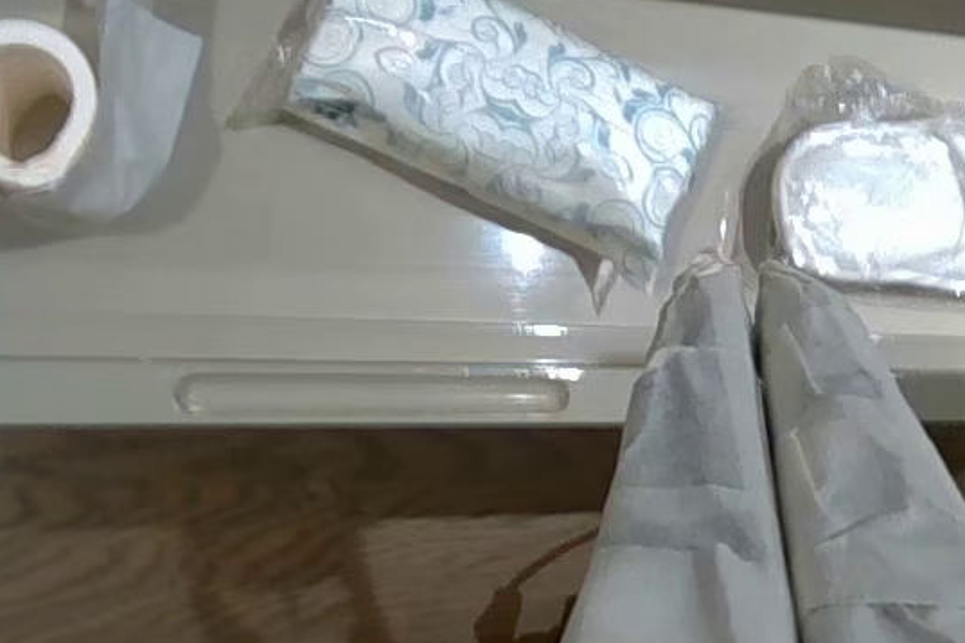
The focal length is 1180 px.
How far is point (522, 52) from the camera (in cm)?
54.7
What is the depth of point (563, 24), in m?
0.613
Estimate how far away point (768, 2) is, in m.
0.655
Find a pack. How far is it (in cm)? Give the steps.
Location: (500, 105)
Opposite edges: (287, 18), (677, 206)
Size in pixels = √((677 − 287)² + (206 − 18)²) = 433 px
Real size ≈ 20.3 cm
Depth = focal length × real size ÷ size in pixels = 1180 × 20.3 ÷ 433 = 55.3 cm
